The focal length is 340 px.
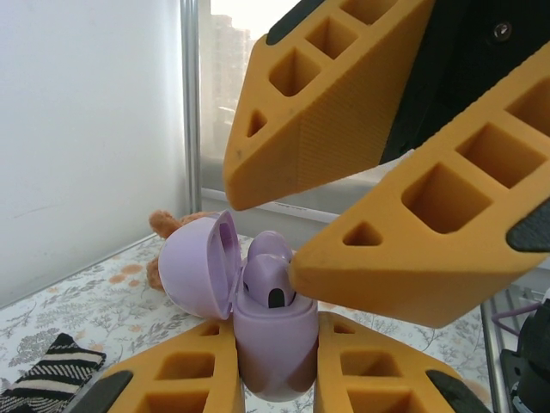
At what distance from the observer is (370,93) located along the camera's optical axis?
0.085m

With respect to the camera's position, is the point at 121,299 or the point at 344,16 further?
the point at 121,299

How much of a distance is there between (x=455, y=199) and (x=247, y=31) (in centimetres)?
86.9

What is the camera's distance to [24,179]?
0.594m

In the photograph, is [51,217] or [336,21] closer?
[336,21]

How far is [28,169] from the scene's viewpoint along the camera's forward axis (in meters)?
0.598

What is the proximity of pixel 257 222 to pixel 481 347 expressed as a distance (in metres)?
0.603

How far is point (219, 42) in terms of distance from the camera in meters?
0.853

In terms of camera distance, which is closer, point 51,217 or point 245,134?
point 245,134

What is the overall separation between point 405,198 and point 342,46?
42 millimetres

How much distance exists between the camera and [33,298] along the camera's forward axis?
1.893 ft

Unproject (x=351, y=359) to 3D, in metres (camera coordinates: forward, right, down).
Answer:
(0.071, 0.017, 0.032)

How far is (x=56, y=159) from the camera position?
63.8 cm

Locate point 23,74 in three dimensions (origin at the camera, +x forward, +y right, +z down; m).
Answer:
(0.561, -0.415, -0.222)

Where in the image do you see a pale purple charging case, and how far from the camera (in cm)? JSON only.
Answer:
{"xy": [271, 353], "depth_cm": 7.2}

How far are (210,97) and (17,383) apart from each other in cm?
73.3

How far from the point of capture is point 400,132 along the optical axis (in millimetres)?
114

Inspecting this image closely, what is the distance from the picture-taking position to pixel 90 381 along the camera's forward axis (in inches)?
16.33
